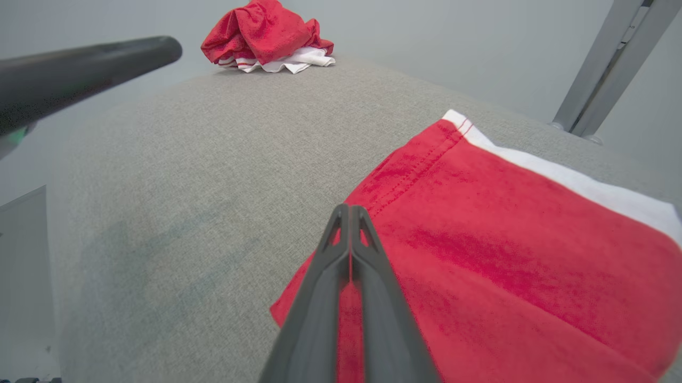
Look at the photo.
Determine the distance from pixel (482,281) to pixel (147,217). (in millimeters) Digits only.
258

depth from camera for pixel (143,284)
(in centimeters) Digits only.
18.6

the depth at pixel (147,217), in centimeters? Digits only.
22.7

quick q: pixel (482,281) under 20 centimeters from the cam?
Yes

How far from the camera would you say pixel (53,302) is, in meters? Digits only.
0.198

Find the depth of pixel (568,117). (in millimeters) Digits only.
494

